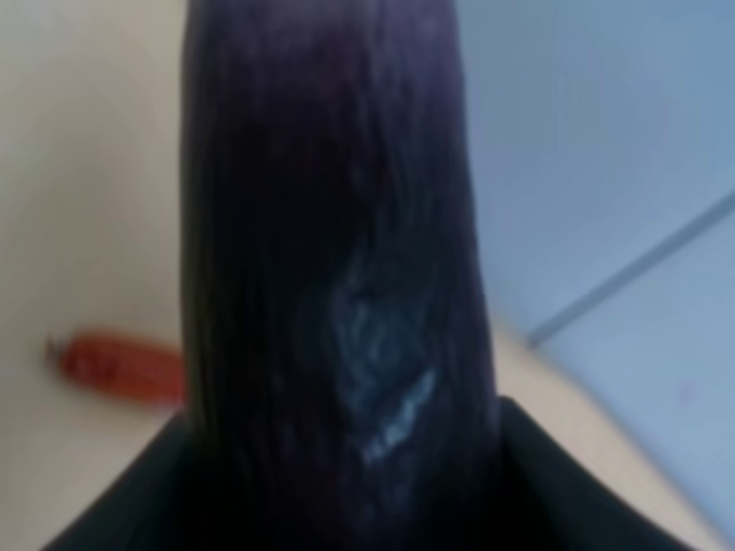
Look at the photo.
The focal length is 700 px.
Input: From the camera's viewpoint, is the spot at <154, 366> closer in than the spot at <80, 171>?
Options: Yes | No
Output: Yes
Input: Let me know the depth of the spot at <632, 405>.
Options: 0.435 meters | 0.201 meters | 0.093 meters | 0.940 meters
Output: 0.435 meters
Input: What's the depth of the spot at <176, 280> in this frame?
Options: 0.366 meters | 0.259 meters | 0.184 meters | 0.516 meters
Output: 0.366 meters
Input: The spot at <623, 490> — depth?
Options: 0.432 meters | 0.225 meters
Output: 0.432 meters
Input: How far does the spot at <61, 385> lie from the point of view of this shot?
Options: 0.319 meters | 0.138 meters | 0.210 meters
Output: 0.319 meters
